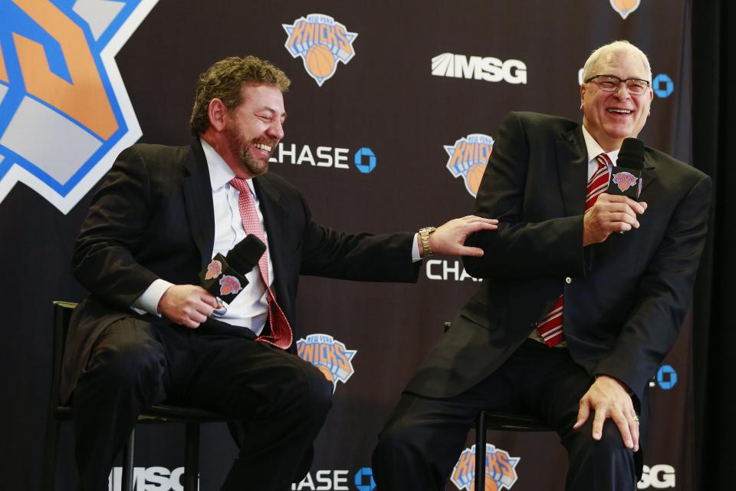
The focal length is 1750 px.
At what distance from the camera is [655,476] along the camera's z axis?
323 inches

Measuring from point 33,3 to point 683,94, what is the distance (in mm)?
3301

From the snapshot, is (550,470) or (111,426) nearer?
(111,426)

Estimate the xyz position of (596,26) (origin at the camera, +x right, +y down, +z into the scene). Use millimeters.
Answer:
(1103, -1055, 8445)

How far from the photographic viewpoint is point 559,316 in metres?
5.74

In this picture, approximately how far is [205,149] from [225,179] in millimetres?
174

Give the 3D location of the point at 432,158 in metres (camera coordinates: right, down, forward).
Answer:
(0.29, -0.39, 7.95)

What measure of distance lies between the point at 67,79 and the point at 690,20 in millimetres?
3267

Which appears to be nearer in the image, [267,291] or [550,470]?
[267,291]

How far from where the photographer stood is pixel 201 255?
19.0ft

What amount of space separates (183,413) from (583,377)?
125cm

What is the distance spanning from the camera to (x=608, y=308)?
224 inches

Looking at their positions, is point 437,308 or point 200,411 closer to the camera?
point 200,411

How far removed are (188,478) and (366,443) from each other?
1.83 meters

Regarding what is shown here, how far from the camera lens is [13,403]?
685cm

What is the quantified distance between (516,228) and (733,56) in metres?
3.21

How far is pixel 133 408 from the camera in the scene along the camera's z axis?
501cm

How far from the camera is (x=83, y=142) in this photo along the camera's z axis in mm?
7016

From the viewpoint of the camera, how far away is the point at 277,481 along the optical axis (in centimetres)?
534

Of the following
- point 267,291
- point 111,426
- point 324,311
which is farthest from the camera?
point 324,311

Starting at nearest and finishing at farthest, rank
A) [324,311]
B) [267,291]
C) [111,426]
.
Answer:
[111,426] < [267,291] < [324,311]

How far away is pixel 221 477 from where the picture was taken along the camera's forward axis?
7.30 metres

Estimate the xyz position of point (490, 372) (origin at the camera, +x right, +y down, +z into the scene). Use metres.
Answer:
(0.39, 0.41, 5.60)
